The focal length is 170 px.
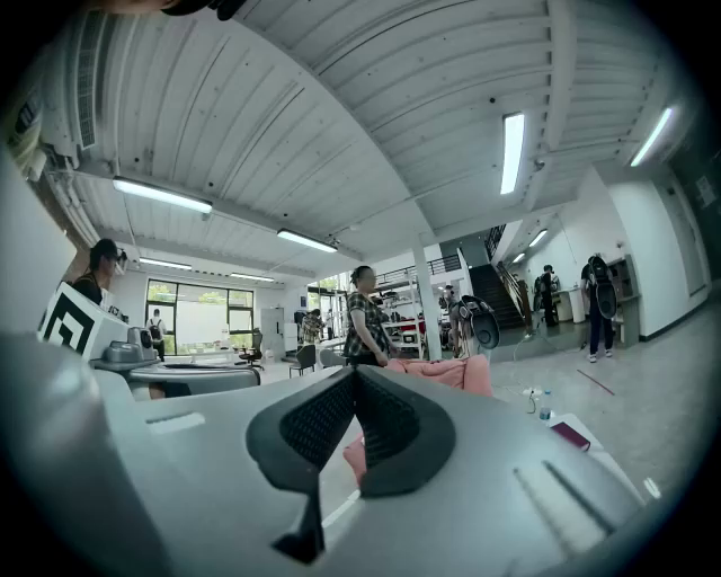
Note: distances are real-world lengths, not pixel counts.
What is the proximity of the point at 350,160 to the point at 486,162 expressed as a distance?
174.3 cm

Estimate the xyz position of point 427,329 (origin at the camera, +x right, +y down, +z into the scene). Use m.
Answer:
(1.355, 0.879, 3.113)

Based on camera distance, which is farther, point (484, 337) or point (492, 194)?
point (492, 194)

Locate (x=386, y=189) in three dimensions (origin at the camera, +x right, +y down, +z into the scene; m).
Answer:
(0.403, -1.292, 2.149)

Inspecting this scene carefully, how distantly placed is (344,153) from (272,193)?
1.061 meters

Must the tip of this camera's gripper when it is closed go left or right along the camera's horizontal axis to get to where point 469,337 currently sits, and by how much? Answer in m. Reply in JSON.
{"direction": "right", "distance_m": 1.310}

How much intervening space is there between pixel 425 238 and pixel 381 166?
2.070m

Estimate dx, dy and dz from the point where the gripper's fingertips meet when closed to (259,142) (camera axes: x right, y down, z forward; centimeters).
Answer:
(-92.6, -140.7, 111.1)

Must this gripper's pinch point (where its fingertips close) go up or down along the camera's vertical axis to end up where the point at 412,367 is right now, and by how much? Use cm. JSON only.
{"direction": "down", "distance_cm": 50.3}

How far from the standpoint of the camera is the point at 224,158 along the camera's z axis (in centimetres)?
125.1

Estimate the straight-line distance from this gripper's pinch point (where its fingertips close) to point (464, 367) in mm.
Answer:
1104

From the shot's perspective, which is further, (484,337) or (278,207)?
(278,207)

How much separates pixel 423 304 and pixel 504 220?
2312 millimetres

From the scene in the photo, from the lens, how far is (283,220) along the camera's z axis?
2539mm

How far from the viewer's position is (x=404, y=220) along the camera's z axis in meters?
2.934

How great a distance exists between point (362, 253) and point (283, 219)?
2146mm

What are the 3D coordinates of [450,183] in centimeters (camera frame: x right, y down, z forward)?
(124.3, -136.0, 193.7)

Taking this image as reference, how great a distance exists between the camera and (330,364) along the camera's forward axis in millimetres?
2230

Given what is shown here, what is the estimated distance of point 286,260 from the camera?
4.019 meters

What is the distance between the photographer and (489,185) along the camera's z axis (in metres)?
2.020

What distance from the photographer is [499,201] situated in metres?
2.366

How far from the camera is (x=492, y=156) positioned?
58.67 inches

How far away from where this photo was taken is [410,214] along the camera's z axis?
275.5 cm

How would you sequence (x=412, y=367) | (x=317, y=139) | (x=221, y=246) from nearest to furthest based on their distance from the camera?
(x=412, y=367) < (x=317, y=139) < (x=221, y=246)

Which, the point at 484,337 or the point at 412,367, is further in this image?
the point at 484,337

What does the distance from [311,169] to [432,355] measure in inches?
137.71

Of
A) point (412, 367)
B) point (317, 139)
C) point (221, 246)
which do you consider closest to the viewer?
point (412, 367)
